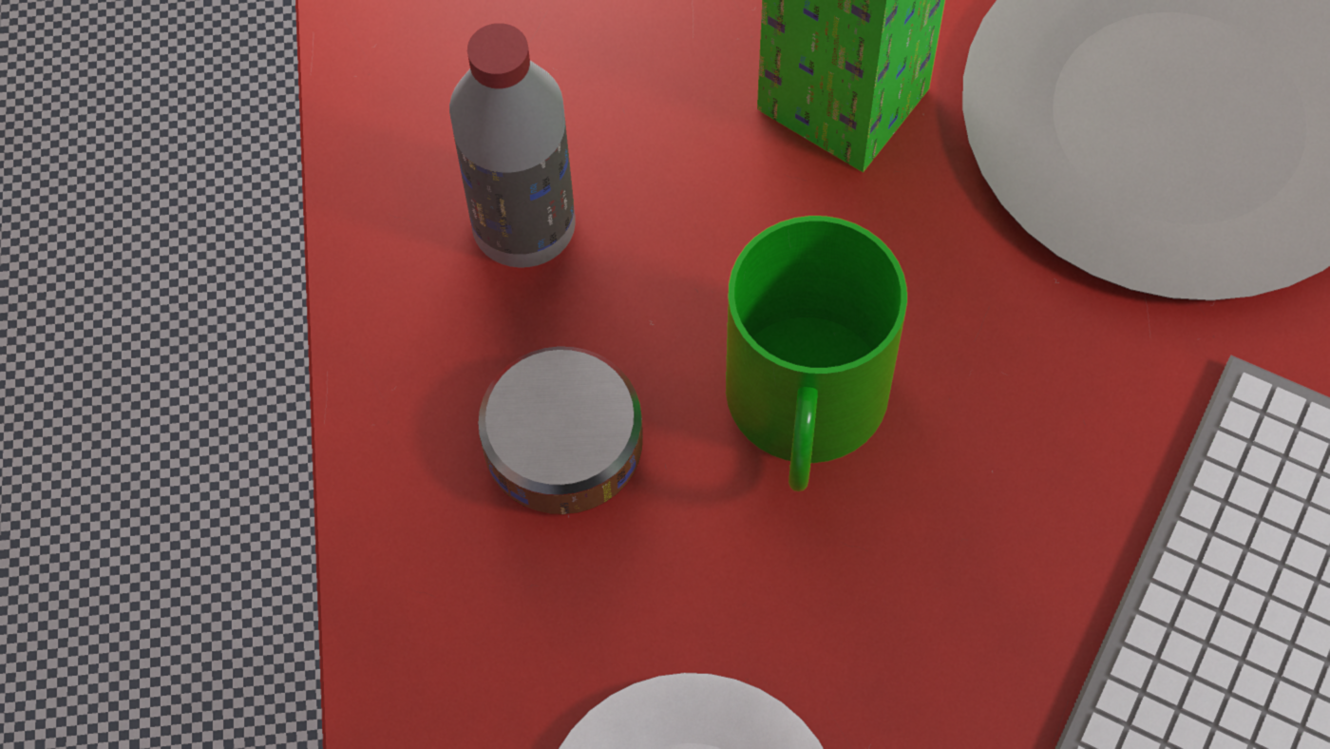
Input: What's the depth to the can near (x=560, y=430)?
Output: 1072mm
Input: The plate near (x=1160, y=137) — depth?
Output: 1181mm
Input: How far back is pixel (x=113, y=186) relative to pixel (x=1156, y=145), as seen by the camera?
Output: 1013mm
